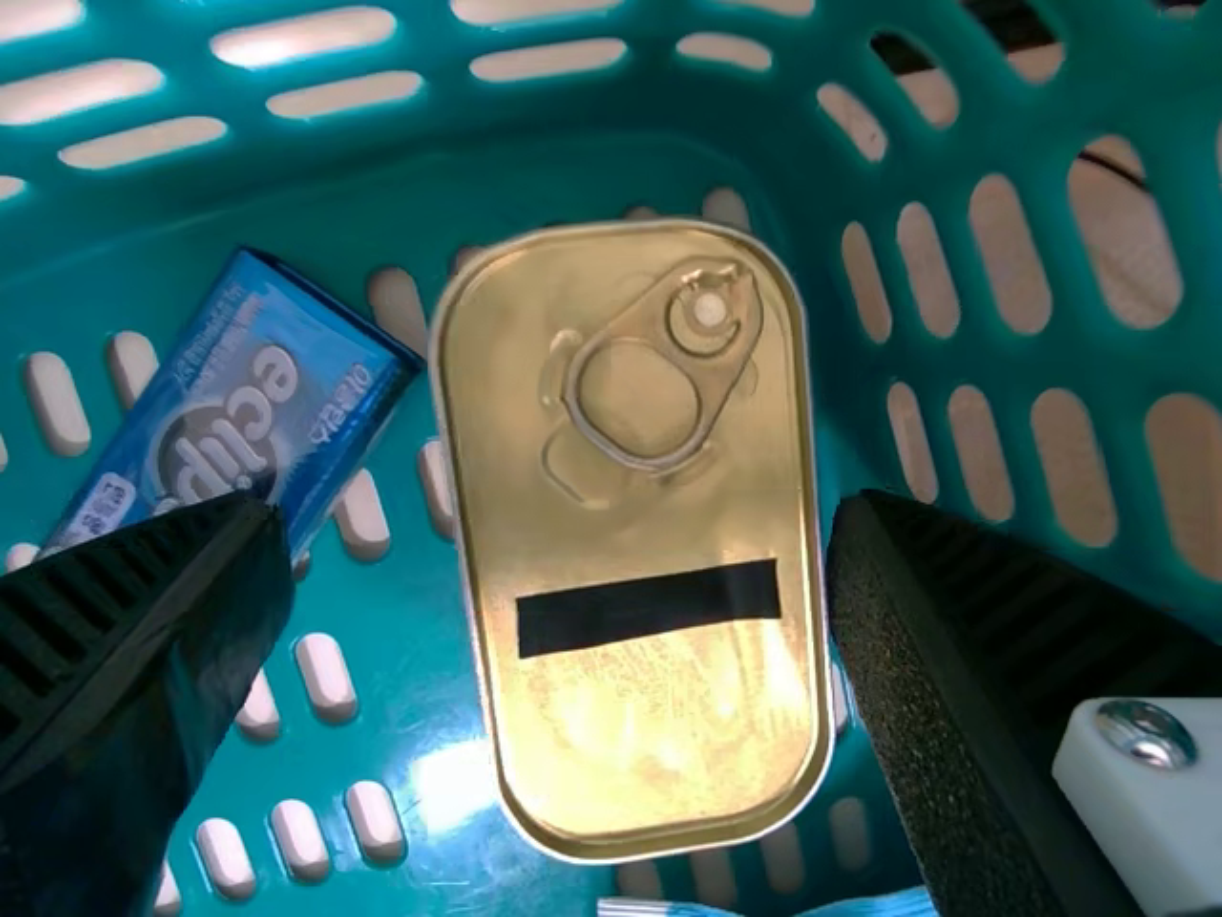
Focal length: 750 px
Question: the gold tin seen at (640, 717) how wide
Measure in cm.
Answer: Around 5.7 cm

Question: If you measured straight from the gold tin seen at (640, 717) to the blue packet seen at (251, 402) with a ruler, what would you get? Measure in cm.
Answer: Around 8.8 cm

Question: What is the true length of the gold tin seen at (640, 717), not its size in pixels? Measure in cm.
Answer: Around 10.2 cm

